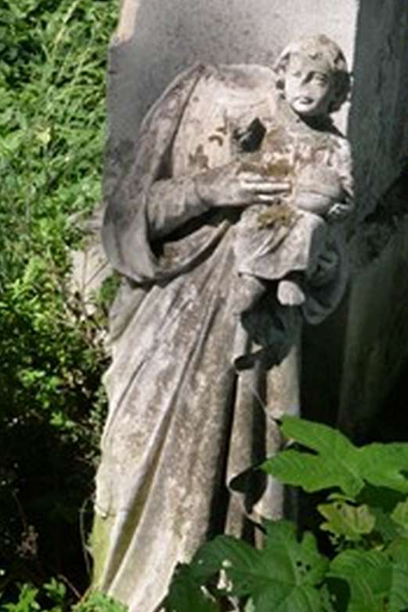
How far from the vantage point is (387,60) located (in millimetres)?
3234

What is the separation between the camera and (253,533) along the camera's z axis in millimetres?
2765

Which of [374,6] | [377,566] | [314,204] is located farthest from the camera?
[374,6]

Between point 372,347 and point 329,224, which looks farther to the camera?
point 372,347

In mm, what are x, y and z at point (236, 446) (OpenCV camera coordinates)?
(62, 263, 2652)

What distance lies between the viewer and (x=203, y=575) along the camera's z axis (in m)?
2.07

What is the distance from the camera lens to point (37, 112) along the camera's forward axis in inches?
183

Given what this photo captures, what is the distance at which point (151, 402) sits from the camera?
8.81ft

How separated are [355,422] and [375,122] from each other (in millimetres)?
736

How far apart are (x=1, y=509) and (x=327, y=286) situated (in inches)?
33.1

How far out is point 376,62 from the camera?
10.3 ft

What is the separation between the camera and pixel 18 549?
288 centimetres

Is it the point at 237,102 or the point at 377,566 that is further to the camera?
the point at 237,102

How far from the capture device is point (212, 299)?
2.61m

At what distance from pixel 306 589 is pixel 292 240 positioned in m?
0.72

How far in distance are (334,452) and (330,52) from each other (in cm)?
79

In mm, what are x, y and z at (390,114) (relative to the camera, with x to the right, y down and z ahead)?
(459, -470, 3389)

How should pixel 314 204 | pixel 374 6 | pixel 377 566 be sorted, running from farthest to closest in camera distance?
pixel 374 6 → pixel 314 204 → pixel 377 566

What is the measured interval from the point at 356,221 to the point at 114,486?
0.91 metres

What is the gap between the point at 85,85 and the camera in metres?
4.89

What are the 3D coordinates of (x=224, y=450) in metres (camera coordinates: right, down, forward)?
(0.04, 0.27, 2.66)

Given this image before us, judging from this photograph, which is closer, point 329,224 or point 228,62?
point 329,224

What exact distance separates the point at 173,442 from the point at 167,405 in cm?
7
